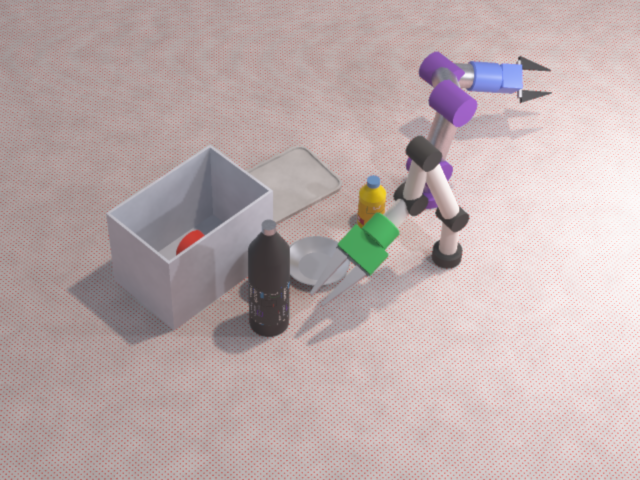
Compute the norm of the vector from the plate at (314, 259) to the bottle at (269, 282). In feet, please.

Around 1.0 feet

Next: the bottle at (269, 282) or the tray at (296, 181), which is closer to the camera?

The bottle

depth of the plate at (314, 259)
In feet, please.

Around 10.6 feet

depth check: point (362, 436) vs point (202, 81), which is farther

Point (202, 81)

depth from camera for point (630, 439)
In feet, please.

Around 9.6 feet

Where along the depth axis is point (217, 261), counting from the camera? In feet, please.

Around 10.0 feet

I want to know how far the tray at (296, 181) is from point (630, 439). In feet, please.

Around 3.3 feet

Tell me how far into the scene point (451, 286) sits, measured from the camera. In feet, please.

Around 10.5 feet

